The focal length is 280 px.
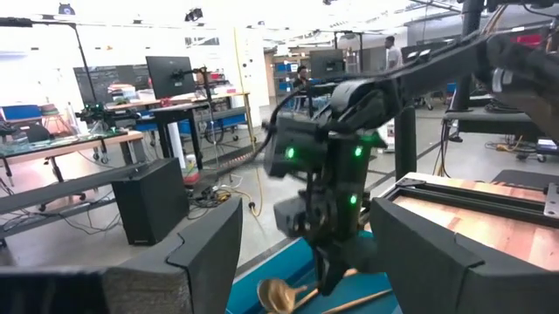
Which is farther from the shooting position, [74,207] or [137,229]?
[74,207]

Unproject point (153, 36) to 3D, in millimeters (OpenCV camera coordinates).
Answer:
(-2259, -2169, 4925)

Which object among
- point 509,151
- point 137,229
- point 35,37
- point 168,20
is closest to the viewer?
point 137,229

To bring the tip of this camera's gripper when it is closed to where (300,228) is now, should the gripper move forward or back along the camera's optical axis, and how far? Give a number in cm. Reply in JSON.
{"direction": "forward", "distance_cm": 19.9}

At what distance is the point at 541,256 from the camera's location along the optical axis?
0.46 meters

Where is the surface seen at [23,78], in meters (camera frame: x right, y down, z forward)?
(-3.363, -1.050, 3.637)

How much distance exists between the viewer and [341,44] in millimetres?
5292

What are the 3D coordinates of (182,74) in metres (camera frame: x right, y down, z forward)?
(-1.130, -0.963, 3.187)

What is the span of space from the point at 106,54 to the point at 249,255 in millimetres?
4203

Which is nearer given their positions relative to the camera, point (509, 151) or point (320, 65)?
point (509, 151)

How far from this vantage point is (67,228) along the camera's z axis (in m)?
2.70

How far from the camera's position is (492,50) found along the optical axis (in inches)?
13.39

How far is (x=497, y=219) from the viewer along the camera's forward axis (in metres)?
0.58

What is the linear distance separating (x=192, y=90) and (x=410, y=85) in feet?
10.94

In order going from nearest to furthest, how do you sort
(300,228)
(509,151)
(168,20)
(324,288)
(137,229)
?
(300,228) → (324,288) → (137,229) → (509,151) → (168,20)

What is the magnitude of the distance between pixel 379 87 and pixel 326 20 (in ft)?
18.26

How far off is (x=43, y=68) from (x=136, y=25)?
158.9cm

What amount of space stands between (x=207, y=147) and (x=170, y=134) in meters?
0.72

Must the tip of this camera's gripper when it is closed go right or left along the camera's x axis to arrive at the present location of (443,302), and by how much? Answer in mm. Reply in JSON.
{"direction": "right", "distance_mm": 28}

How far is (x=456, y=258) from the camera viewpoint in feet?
0.20

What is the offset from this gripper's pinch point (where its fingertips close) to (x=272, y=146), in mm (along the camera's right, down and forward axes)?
(-21, -33, 203)

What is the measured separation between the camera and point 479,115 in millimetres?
902

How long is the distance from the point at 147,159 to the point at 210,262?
3.00 meters

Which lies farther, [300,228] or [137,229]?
[137,229]

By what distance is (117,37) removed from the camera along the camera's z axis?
4.51 m

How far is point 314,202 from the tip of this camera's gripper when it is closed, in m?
0.21

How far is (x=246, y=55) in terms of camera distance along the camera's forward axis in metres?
5.37
